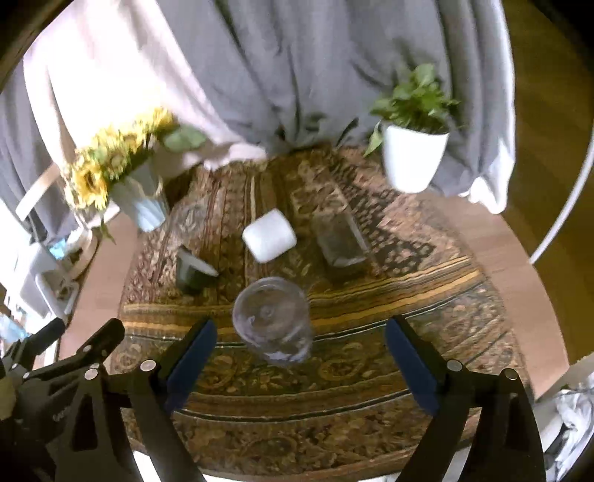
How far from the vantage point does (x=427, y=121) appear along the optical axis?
33.1 centimetres

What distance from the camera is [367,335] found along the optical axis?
10.86 inches

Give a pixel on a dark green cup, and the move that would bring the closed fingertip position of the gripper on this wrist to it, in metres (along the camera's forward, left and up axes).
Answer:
(193, 271), offset (0.177, 0.156, 0.013)

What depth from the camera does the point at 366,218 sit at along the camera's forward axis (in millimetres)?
409

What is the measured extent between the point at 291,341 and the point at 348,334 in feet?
0.426

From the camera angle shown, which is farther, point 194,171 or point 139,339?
point 194,171

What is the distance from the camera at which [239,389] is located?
0.246 metres

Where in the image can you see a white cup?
(268, 235)

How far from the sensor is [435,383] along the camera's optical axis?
2.38 inches

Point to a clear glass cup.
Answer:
[272,318]

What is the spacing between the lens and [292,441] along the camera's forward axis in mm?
200

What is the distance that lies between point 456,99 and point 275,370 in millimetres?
565

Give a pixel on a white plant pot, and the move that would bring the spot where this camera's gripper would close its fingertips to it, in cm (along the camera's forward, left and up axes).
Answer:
(412, 159), offset (24.5, -21.5, 22.0)

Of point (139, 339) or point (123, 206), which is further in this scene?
point (123, 206)

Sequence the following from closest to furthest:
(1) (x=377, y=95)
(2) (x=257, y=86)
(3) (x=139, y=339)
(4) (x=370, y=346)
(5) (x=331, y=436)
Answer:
(5) (x=331, y=436), (4) (x=370, y=346), (3) (x=139, y=339), (2) (x=257, y=86), (1) (x=377, y=95)

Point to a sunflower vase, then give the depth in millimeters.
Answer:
(139, 200), 394 millimeters

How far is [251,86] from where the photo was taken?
35.9 centimetres

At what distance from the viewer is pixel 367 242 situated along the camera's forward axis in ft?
1.228

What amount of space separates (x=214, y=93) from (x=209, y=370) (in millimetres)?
572

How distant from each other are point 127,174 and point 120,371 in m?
0.364

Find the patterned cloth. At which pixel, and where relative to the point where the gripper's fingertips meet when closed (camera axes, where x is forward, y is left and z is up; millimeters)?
[334,375], offset (120, -40, -110)

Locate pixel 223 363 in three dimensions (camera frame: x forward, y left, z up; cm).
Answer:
(27.0, 10.3, -14.5)

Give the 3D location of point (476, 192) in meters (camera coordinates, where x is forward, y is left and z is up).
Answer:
(0.404, -0.413, 0.146)
